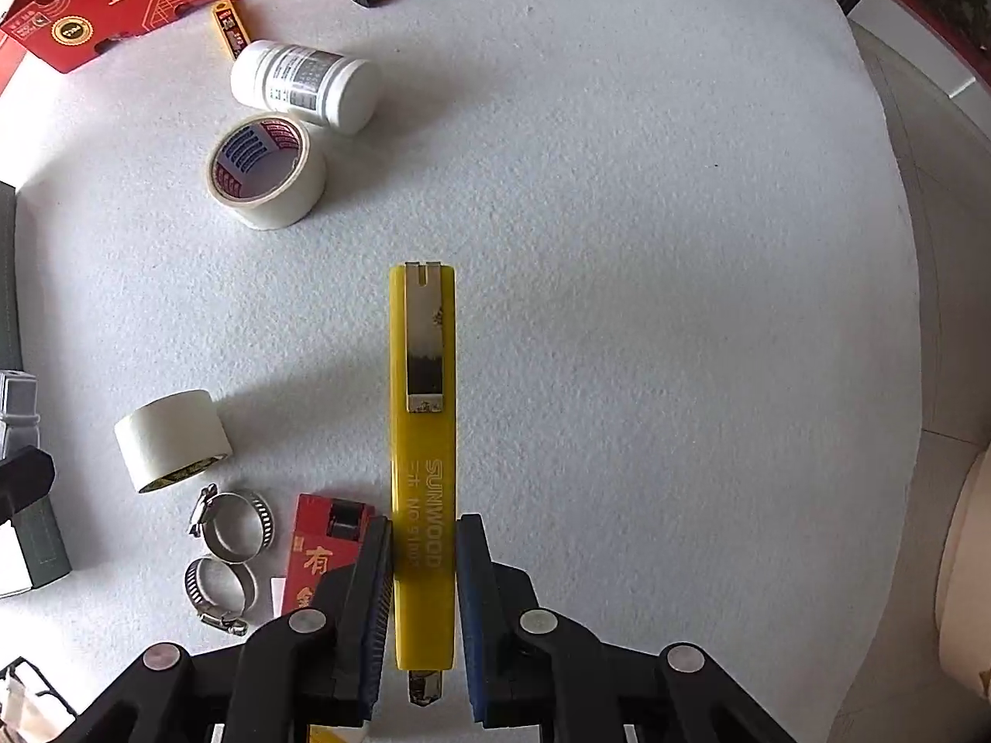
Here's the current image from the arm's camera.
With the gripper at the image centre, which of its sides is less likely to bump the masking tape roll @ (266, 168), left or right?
Right.

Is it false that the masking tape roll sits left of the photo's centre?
No.

